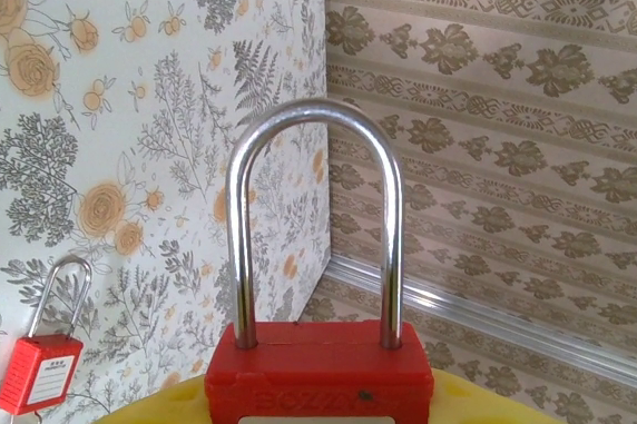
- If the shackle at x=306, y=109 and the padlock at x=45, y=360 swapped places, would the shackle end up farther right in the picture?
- no
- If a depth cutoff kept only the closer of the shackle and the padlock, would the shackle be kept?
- yes
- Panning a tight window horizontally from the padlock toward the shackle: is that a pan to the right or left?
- right
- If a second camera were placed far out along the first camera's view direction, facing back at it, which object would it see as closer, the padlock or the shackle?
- the padlock
